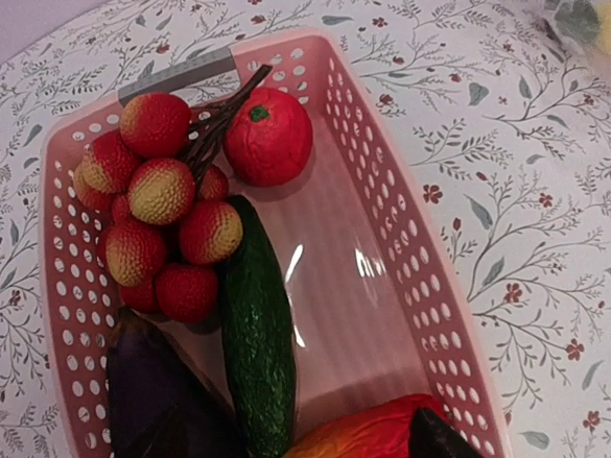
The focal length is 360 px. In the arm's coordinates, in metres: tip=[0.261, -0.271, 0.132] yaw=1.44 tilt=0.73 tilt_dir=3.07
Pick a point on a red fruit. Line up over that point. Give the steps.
Red fruit: pixel (187, 289)
Spot straight below the gripper: (309, 384)
Error right in the picture ≈ -0.067 m
Error up in the picture ≈ 0.055 m
Picture right, in the arm's axes = (cos(yaw), sin(yaw)) = (cos(1.44), sin(1.44)) = (0.130, 0.991)
Picture up, in the arm's axes = (-sin(yaw), cos(yaw)) = (-0.991, 0.130)
Move = error right × picture right + error up × picture up = -0.067 × (0.130, 0.991) + 0.055 × (-0.991, 0.130) = (-0.063, -0.059) m
Target = tip + move = (0.261, -0.271) + (-0.063, -0.059) = (0.198, -0.330) m
Length of the move = √((-0.063)² + (-0.059)²) = 0.086 m
Lined up to begin with (within 0.02 m)? 0.086 ≥ 0.02, so no
